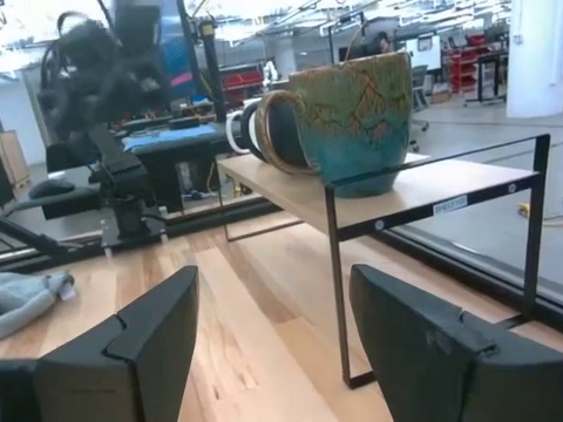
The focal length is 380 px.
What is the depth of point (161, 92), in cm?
49.2
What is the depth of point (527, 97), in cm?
432.2
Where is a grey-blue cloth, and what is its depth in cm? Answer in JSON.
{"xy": [17, 297], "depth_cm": 52.3}
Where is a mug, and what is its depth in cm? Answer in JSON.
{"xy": [347, 97], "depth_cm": 29.4}
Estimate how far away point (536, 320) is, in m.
0.368
